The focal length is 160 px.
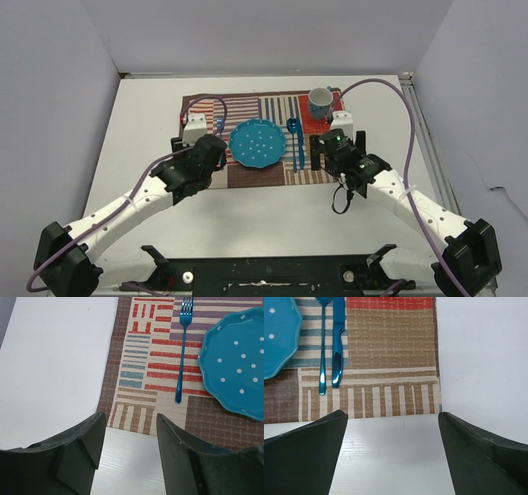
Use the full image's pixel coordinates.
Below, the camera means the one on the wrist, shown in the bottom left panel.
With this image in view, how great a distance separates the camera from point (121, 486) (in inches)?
11.46

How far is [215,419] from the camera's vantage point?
286 millimetres

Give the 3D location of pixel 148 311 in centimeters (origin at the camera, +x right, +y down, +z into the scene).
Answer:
(3.1, -18.0, 33.5)

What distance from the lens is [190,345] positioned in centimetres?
31.2

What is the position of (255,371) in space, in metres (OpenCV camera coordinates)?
(0.213, -0.046, 0.281)

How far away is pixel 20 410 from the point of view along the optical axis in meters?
0.343

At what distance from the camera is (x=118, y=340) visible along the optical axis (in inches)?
13.17

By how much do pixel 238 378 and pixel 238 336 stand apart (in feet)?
0.261

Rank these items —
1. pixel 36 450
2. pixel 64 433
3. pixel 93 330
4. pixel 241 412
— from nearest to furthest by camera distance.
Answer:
pixel 36 450 → pixel 64 433 → pixel 241 412 → pixel 93 330

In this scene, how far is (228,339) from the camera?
0.967 ft

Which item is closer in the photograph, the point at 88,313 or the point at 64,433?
the point at 64,433

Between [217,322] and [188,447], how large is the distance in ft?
0.977

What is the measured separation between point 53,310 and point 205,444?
1.409ft

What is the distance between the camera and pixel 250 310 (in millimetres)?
284

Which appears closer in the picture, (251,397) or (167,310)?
(251,397)

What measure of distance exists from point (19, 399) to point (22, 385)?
0.109ft

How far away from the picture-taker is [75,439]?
85 mm

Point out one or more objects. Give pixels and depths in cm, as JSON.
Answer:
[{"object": "shiny blue fork", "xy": [183, 351], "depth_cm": 31.0}]
